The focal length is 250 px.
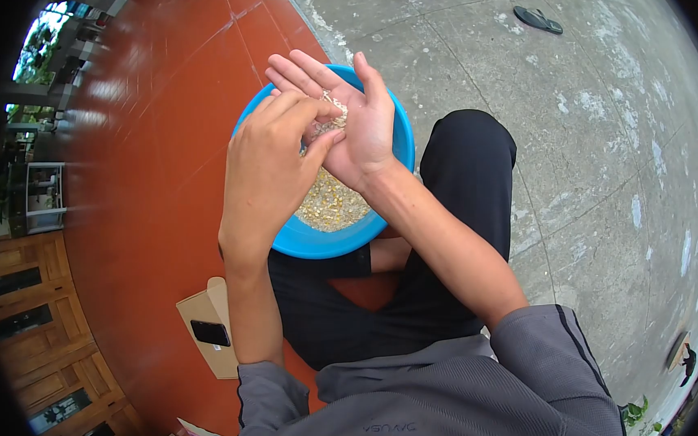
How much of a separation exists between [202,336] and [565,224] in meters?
1.346

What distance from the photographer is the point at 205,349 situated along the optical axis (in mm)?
650

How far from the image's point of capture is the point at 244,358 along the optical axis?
292mm

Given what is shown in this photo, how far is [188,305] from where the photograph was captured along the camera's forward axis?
740 mm

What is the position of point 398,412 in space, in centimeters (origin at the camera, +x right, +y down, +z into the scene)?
(5.2, 20.9, 20.4)

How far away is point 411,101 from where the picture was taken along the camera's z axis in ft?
2.595

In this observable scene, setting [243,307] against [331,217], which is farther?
[331,217]

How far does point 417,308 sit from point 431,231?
0.870 feet

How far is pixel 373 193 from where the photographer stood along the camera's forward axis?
0.869 feet

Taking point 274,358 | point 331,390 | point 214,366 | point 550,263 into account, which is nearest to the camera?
point 274,358

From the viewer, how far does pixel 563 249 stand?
69.8 centimetres

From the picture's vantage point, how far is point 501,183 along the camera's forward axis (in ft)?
0.932

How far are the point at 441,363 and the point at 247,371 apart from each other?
285mm

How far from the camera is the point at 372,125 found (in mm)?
225

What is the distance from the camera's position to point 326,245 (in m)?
0.456

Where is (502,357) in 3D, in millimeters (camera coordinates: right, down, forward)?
(181, 164, 219)

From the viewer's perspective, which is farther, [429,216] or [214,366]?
[214,366]

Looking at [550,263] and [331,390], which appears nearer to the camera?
[331,390]

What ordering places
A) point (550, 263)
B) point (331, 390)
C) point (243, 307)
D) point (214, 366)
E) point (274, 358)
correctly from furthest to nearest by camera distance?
point (550, 263), point (214, 366), point (331, 390), point (274, 358), point (243, 307)

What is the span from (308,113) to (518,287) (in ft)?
1.060

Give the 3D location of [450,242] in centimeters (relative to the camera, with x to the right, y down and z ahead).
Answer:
(11.5, 2.8, 26.8)

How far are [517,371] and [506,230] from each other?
7.87 inches

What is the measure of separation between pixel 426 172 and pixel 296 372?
2.506 feet
